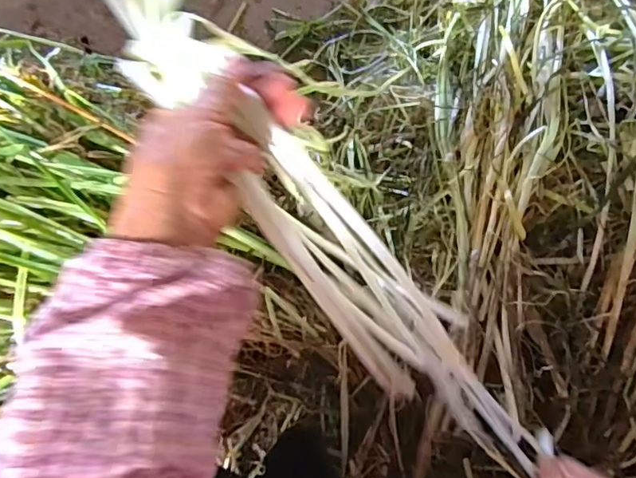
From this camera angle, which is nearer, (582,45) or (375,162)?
(582,45)

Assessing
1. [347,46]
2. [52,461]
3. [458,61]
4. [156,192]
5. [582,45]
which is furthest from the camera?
[347,46]

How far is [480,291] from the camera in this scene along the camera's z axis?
1.865ft

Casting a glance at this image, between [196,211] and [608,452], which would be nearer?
[196,211]

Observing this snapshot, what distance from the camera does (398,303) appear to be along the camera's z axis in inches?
15.70

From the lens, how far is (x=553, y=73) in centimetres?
53.2

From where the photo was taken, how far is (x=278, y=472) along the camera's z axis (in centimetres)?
66.3

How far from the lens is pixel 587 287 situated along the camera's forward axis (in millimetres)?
521

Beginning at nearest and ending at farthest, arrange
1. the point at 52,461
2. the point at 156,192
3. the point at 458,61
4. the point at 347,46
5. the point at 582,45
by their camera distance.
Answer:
the point at 52,461, the point at 156,192, the point at 582,45, the point at 458,61, the point at 347,46

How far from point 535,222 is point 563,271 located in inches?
2.37

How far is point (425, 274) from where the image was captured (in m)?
0.612

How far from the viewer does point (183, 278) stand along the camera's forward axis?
0.286 metres

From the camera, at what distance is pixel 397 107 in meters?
0.710

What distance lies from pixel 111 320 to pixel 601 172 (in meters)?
0.457

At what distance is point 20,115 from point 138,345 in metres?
0.359

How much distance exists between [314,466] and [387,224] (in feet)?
0.956

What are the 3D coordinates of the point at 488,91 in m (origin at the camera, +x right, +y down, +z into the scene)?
(0.203, -0.176, 0.587)

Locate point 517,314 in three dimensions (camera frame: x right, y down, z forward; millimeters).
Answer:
(217, 81, 554)

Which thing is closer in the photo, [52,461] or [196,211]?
[52,461]

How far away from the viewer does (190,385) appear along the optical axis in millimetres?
289

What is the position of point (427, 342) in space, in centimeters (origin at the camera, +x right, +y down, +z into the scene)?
(8.7, 7.9, 41.1)

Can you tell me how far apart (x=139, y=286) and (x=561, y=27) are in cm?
53.4

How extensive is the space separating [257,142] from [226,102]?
31 mm
